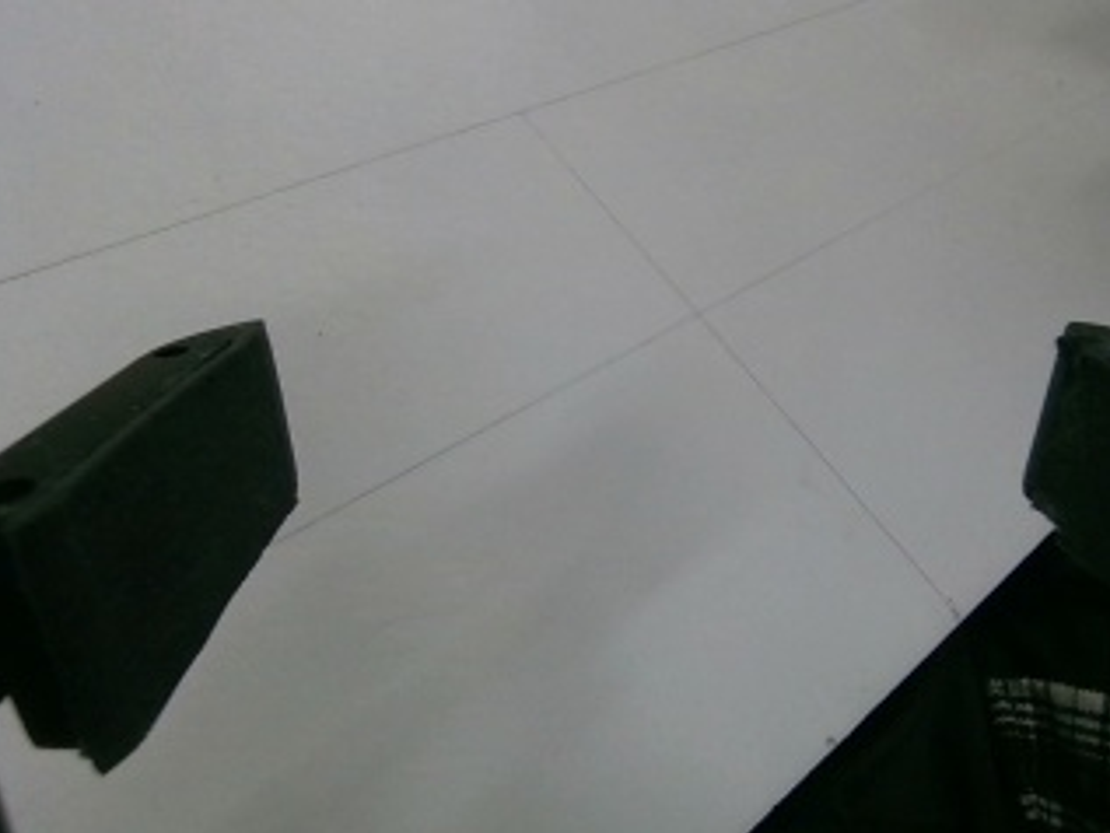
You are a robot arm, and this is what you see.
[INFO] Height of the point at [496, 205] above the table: 0 cm
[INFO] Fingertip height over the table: 8 cm
